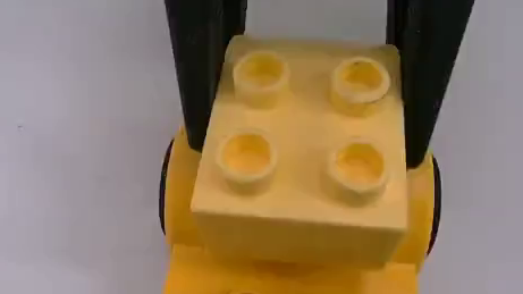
<question>Do you know how wide the pale yellow block is?</question>
<answer>About 3.4 centimetres.</answer>
<question>Which one is deeper in the image, the pale yellow block or the dark wheels?</question>
<answer>The dark wheels is farther.</answer>
<question>What's the z-distance of the yellow car from the camera?</question>
<answer>The depth is 9.1 centimetres.</answer>
